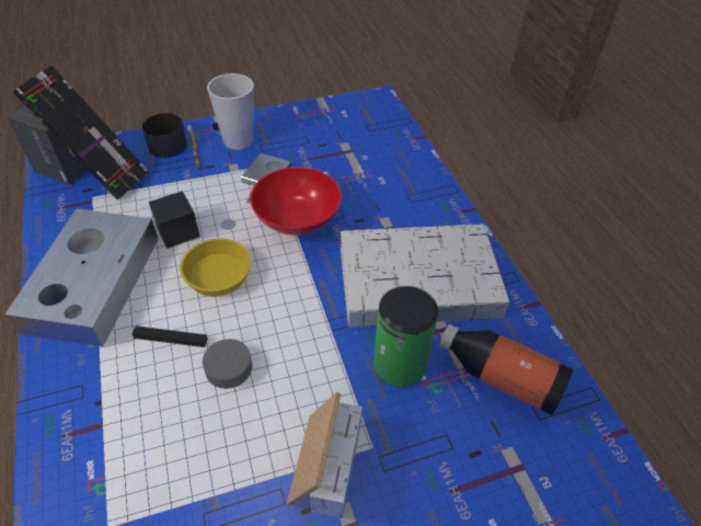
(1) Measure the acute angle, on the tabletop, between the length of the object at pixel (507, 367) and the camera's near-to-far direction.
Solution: 60 deg
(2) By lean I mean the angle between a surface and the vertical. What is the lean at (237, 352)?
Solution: 90 deg
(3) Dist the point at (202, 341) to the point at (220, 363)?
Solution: 2 inches
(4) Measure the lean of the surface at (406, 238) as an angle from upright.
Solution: 90 deg
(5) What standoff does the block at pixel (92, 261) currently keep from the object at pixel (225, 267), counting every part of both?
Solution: 2 inches
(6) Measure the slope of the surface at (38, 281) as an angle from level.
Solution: 0 deg
